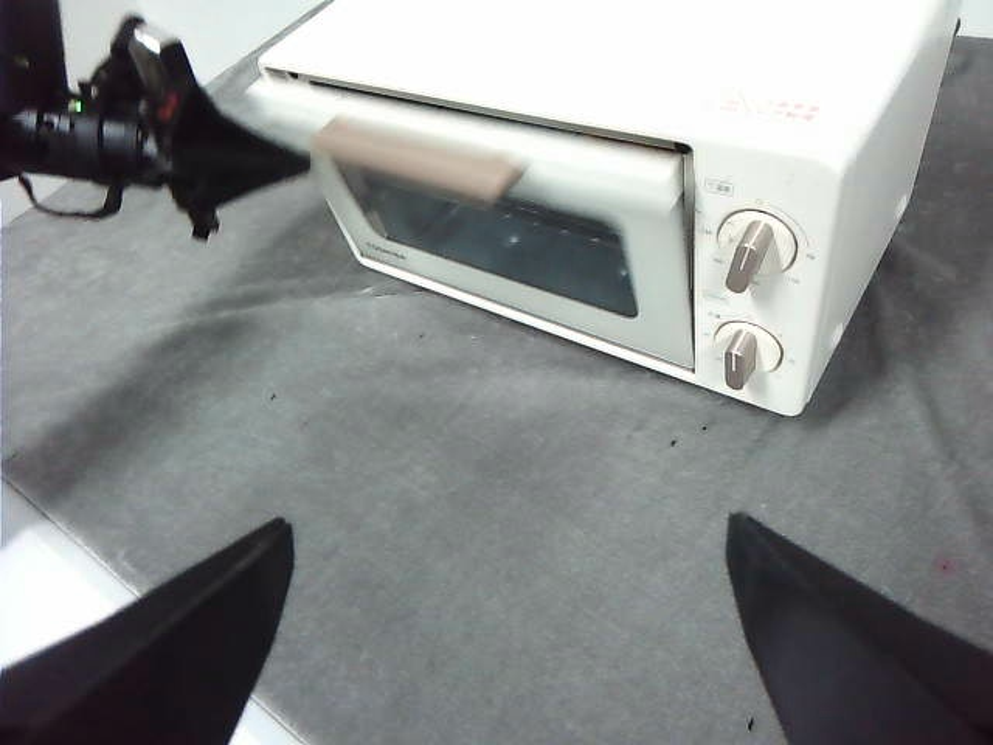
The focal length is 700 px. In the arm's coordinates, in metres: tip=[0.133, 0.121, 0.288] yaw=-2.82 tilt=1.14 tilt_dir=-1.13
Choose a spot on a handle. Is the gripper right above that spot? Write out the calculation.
Handle: at (474, 174)
Going straight down, the gripper lands: below the image
Gap right in the image ~ -0.040 m
Gap up in the image ~ 0.264 m
Image right, in the arm's axes = (cos(yaw), sin(yaw)) = (cos(-2.82), sin(-2.82)) = (-0.949, -0.316)
Image up, in the arm's axes = (-sin(yaw), cos(yaw)) = (0.316, -0.949)
Move = gap right * image right + gap up * image up = -0.040 * (-0.949, -0.316) + 0.264 * (0.316, -0.949) = (0.121, -0.238) m
Target = tip + move = (0.133, 0.121) + (0.121, -0.238) = (0.254, -0.117) m
Length of the move = sqrt(0.121**2 + (-0.238)**2) = 0.267 m
Lined up (within 0.02 m)? 0.267 >= 0.02, so no
